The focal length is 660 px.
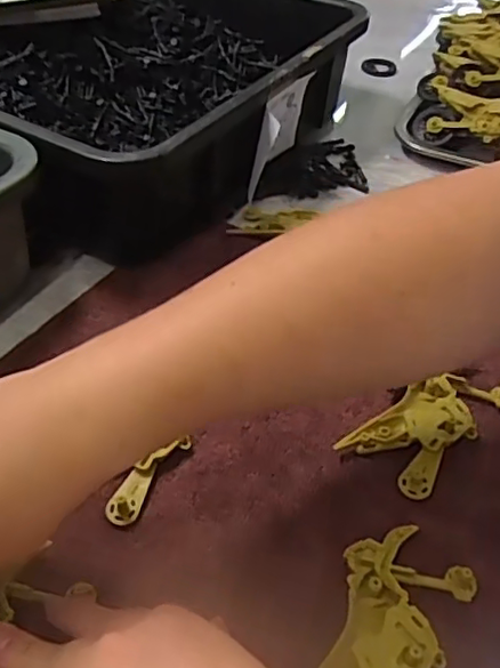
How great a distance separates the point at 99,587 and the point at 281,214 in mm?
307

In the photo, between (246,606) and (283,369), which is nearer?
(283,369)

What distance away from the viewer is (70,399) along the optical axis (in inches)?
8.95

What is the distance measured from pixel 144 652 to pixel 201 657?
0.018m

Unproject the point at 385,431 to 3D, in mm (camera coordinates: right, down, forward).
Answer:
(73, 52, 369)

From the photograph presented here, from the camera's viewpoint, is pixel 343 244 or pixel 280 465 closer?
pixel 343 244

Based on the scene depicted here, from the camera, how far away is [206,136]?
16.94 inches

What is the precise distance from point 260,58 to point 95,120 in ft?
0.617

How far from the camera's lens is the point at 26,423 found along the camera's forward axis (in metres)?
0.225

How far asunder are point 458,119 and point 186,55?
0.267m

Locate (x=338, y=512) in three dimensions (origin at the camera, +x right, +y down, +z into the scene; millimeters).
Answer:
(44, 88, 344)

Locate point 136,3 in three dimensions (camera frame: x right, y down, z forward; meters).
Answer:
(-0.117, -0.342, 0.653)

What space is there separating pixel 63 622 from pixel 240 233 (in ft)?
0.968

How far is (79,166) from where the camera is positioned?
1.290 ft

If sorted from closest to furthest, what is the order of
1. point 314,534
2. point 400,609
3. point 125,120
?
point 400,609
point 314,534
point 125,120

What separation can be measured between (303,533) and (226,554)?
0.129 ft

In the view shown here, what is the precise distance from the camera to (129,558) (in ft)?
1.038

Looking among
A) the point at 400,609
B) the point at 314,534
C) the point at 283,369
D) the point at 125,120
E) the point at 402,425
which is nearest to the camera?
the point at 283,369

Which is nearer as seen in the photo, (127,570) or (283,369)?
(283,369)

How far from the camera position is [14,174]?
372 mm

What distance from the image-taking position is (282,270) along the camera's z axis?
0.838ft

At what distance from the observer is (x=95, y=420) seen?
22.6cm

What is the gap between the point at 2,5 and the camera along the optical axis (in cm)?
55.3
